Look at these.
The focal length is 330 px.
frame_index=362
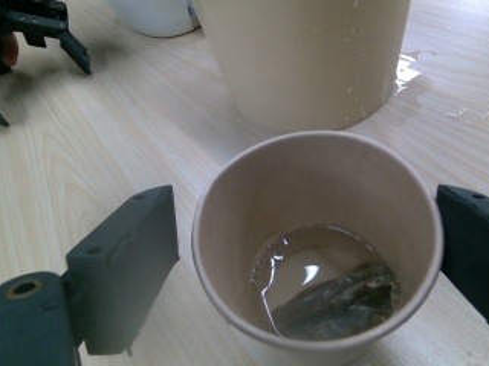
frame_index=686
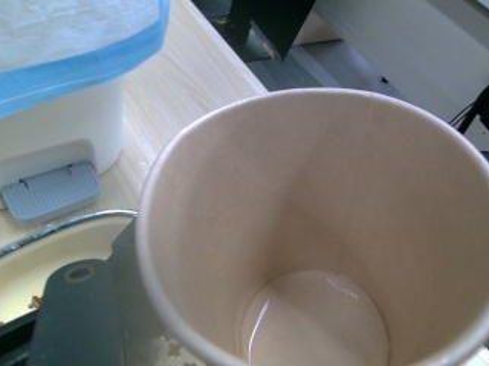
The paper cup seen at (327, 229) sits 0.141 meters from the camera.
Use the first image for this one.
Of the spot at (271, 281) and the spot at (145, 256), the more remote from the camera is the spot at (271, 281).
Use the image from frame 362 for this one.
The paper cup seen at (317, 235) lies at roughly 0.160 meters from the camera.
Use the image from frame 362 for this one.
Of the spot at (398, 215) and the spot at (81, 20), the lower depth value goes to the spot at (398, 215).
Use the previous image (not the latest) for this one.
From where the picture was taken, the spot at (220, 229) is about 0.122 meters away.
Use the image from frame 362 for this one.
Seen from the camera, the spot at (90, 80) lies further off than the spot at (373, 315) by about 0.248 meters.
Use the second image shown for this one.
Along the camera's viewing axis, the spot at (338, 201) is 0.126 meters out.
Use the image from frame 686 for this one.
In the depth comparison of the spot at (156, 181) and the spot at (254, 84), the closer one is the spot at (156, 181).
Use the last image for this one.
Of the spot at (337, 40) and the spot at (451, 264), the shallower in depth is the spot at (451, 264).
